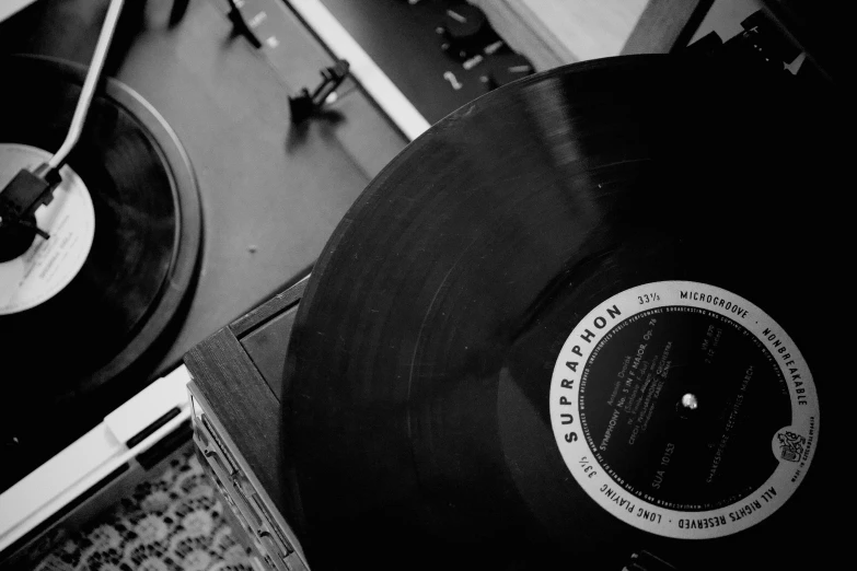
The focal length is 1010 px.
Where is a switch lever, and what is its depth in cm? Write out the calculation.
Pixel: (319, 93)
Opposite edges: (291, 120), (347, 61)
Size in pixels = √((347 − 291)² + (120 − 61)²) = 81 px
Real size ≈ 3.8 cm
Distance from the camera = focal length × real size ÷ size in pixels = 1010 × 3.8 ÷ 81 = 47.4 cm
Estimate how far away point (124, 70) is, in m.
0.478
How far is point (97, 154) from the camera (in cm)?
45.5
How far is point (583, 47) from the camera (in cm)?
56.7
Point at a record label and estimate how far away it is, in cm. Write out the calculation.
Pixel: (683, 410)
Opposite edges: (565, 342), (803, 476)
Size in pixels = √((803 − 565)² + (476 − 342)²) = 273 px
Real size ≈ 10.3 cm
Distance from the camera = focal length × real size ÷ size in pixels = 1010 × 10.3 ÷ 273 = 38.1 cm
